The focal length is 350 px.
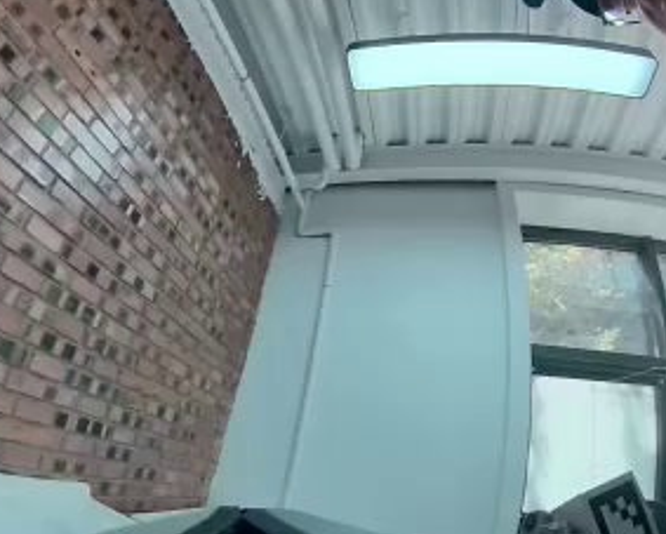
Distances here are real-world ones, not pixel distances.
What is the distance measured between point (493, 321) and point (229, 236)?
1316 millimetres

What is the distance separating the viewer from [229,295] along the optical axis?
1.627m

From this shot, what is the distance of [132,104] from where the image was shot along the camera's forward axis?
1008 millimetres

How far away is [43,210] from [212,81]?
1.070 metres

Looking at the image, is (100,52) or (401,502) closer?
(100,52)

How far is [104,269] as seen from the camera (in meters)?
0.887

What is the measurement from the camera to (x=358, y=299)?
189.7cm

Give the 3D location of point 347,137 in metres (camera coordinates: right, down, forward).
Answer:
(0.090, -0.695, 1.960)

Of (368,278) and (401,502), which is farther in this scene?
(368,278)

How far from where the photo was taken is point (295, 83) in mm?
1989

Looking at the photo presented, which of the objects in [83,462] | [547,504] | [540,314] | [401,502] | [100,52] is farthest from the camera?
[540,314]

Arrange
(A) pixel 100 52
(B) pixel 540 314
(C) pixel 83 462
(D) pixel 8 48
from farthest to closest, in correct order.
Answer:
1. (B) pixel 540 314
2. (A) pixel 100 52
3. (C) pixel 83 462
4. (D) pixel 8 48

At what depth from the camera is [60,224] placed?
0.742 metres

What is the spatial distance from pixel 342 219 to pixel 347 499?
5.042 feet

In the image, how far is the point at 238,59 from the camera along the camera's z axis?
1429 mm

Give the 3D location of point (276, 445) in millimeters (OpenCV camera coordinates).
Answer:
(-236, 834, 1517)

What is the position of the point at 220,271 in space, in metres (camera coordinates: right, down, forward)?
(-0.499, 0.012, 1.545)

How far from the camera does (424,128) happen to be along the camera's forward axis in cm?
216.9

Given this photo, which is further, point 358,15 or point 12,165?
point 358,15

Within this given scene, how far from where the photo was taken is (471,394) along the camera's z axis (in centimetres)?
155.4

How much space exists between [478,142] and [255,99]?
135.2 centimetres

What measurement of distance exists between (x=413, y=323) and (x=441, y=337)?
5.96 inches

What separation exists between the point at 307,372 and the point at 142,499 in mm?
965
